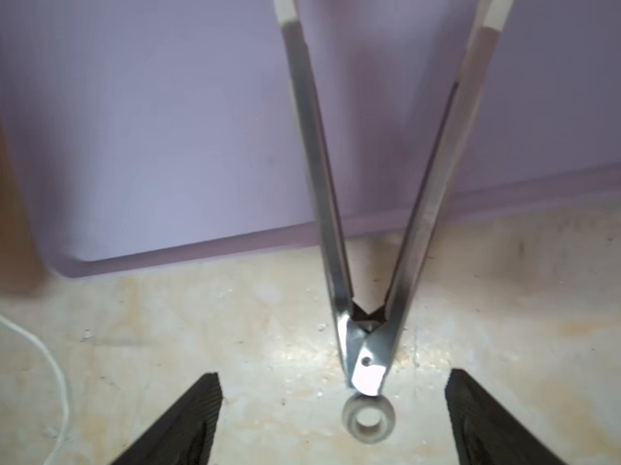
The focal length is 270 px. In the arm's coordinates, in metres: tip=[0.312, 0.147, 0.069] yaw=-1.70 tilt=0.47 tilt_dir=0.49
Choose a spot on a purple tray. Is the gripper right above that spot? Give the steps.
Purple tray: at (141, 91)
Spot straight below the gripper: (343, 357)
Gap right in the picture ≈ -0.131 m
Gap up in the picture ≈ 0.126 m
Picture right, in the arm's axes = (cos(yaw), sin(yaw)) = (cos(-1.70), sin(-1.70)) = (-0.129, -0.992)
Picture up, in the arm's axes = (-sin(yaw), cos(yaw)) = (0.992, -0.129)
Move = gap right · picture right + gap up · picture up = -0.131 · (-0.129, -0.992) + 0.126 · (0.992, -0.129) = (0.142, 0.114) m
Target = tip + move = (0.312, 0.147) + (0.142, 0.114) = (0.454, 0.261) m
Length of the move = √(0.142² + 0.114²) = 0.182 m
Lined up (within 0.02 m)? 0.182 ≥ 0.02, so no
